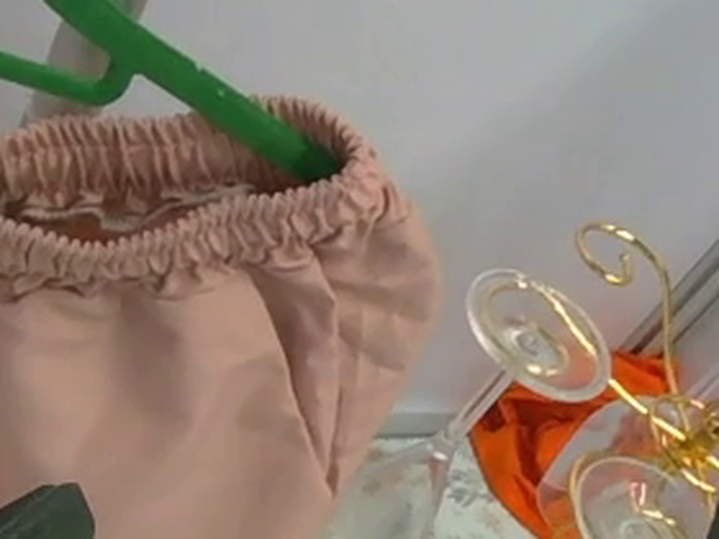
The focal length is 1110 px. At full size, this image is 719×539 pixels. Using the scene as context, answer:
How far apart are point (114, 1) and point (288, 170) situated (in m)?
0.07

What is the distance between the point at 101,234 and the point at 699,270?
71.1cm

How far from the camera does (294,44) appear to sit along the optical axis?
61.3cm

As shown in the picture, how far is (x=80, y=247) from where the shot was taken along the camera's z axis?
1.017ft

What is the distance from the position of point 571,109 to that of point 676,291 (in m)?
0.30

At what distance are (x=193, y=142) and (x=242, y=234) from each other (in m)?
0.03

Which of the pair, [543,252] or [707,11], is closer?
[707,11]

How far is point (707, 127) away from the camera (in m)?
0.82

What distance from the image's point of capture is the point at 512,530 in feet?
2.90

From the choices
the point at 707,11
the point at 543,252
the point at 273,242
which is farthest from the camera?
the point at 543,252

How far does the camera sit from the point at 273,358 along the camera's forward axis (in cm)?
37.2

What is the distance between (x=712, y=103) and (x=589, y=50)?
14.6 centimetres

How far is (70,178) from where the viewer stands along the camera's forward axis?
1.107 feet

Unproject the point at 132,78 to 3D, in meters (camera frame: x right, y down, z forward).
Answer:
(-0.062, -0.052, 0.313)

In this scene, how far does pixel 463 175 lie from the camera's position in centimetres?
75.0

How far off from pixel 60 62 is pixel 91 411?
111 millimetres

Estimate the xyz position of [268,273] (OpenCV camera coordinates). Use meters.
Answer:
(-0.028, 0.002, 0.356)

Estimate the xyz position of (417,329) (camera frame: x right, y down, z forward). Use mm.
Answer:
(21, 22, 390)

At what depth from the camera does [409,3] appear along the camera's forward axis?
24.50 inches

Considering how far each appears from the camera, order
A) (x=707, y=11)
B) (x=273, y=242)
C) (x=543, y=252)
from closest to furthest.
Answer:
(x=273, y=242) < (x=707, y=11) < (x=543, y=252)

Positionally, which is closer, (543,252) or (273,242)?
(273,242)

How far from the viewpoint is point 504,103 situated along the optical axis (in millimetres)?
714

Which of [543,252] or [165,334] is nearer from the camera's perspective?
[165,334]
